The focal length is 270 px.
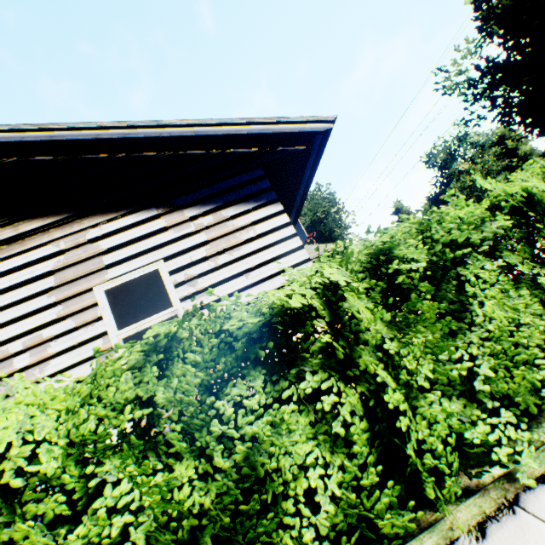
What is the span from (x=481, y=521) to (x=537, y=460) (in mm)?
708

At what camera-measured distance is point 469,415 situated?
2227 millimetres

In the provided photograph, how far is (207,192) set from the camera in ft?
14.8

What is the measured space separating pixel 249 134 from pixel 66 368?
4251 mm

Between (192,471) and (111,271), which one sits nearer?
(192,471)

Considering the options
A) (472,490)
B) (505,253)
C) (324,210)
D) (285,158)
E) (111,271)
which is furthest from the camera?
(324,210)

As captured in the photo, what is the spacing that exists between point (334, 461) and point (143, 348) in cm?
173

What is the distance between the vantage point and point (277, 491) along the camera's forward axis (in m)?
1.85

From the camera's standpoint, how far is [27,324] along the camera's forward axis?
12.3ft

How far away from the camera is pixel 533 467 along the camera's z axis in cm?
195

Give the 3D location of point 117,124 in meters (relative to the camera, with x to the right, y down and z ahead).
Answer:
(-2.28, -2.18, 4.01)

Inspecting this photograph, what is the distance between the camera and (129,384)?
202 centimetres

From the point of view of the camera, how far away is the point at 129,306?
7.42 meters

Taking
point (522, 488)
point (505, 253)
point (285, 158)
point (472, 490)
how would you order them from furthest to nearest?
point (285, 158), point (505, 253), point (472, 490), point (522, 488)

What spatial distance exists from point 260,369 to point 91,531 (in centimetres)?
147

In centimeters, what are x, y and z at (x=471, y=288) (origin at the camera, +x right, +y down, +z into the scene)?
(177, 14, 242)

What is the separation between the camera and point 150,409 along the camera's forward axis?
1968 mm

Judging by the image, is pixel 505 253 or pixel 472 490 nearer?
pixel 472 490

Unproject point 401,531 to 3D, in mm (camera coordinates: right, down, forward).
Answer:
(906, 1820, 1913)

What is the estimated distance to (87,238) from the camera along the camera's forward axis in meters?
4.14

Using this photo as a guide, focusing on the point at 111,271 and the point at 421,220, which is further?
the point at 111,271

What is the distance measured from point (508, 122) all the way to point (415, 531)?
5813mm

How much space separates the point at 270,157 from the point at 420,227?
308 centimetres
